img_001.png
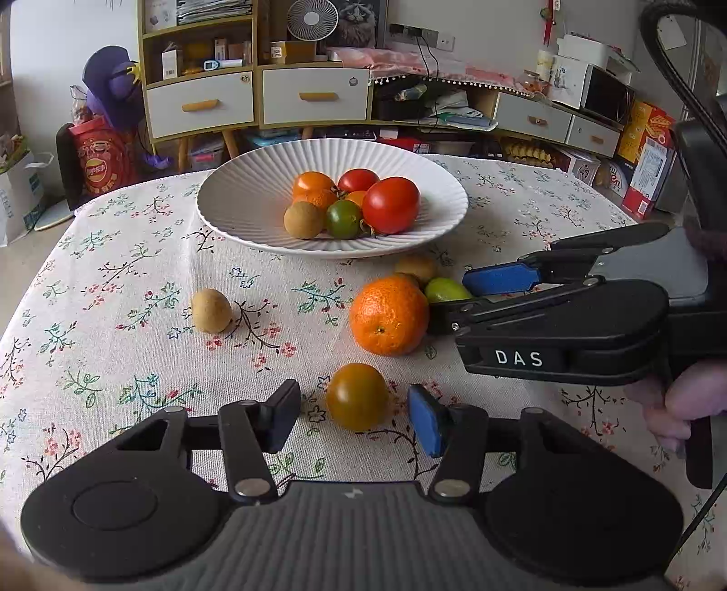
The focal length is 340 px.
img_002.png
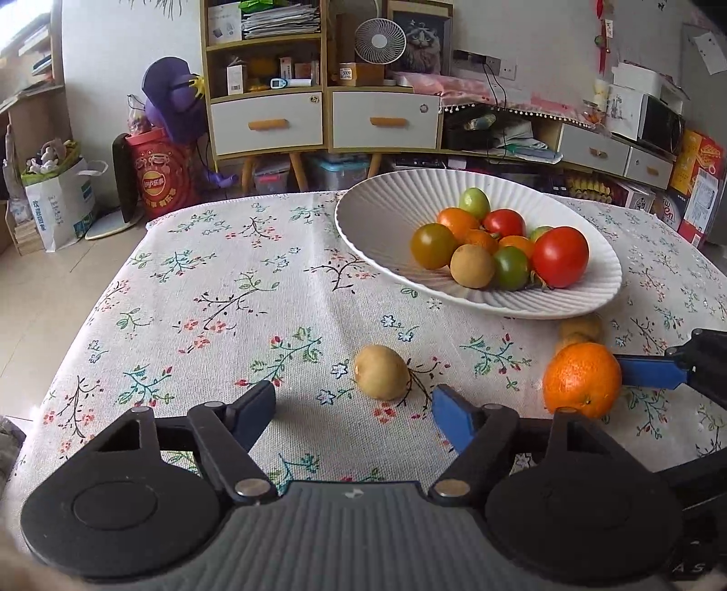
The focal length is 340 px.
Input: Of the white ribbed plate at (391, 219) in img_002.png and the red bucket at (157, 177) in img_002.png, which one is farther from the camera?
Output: the red bucket
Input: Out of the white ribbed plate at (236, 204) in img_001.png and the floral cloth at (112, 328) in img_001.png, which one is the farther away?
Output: the white ribbed plate
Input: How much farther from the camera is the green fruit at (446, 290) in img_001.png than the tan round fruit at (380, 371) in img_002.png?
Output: 4.3 centimeters
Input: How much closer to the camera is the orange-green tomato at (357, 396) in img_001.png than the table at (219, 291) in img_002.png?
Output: 8.0 centimeters
